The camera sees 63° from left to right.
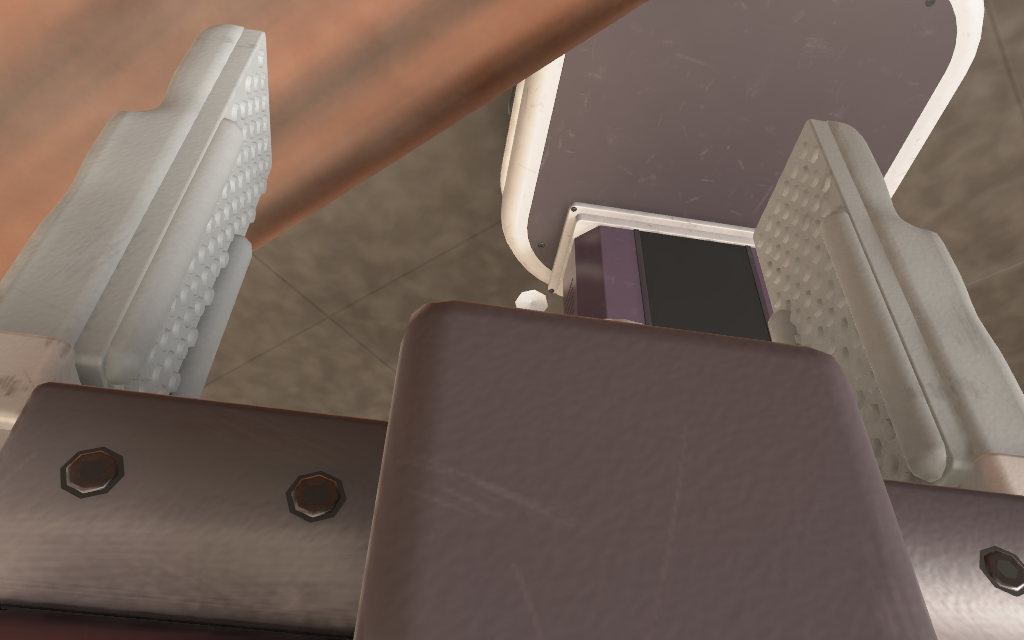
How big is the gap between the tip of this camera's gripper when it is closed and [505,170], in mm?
806

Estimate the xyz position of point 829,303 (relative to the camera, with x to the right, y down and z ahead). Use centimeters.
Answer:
(5.0, -0.3, 13.2)

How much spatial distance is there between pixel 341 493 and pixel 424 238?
1185 millimetres

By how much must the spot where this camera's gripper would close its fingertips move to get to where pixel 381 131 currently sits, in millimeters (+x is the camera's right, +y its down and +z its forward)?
(-39, -19, 76)

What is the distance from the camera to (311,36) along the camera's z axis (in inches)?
8.29

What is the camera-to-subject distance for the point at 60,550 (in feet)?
0.20

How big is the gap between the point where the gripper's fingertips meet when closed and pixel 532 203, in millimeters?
735

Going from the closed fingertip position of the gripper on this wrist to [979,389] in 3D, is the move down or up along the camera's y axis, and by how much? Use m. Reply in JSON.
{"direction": "down", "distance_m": 0.042}

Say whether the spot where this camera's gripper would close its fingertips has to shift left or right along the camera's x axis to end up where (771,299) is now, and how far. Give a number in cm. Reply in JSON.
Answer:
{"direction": "right", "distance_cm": 4.4}

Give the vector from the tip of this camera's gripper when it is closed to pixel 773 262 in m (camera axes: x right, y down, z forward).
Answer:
(0.045, 0.022, 0.001)

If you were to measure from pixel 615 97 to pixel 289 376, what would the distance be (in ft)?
2.92

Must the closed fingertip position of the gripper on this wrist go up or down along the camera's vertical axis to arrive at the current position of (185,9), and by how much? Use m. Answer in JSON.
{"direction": "up", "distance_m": 0.044}

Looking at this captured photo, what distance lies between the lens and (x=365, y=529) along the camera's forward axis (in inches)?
2.66

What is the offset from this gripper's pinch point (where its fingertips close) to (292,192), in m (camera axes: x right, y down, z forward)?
(-0.068, -0.005, 0.092)

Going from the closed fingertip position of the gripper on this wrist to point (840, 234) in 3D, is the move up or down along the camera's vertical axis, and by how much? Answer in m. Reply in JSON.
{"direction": "down", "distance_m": 0.020}

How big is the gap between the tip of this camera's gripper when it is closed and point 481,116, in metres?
0.97

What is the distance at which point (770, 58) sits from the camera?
76.3cm

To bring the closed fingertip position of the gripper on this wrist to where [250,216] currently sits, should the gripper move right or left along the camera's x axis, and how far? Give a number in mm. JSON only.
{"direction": "left", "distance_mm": 49}

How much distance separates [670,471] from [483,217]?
1173mm

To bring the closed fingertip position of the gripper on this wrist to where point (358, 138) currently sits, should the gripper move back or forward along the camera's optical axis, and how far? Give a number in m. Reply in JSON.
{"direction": "forward", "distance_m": 0.077}
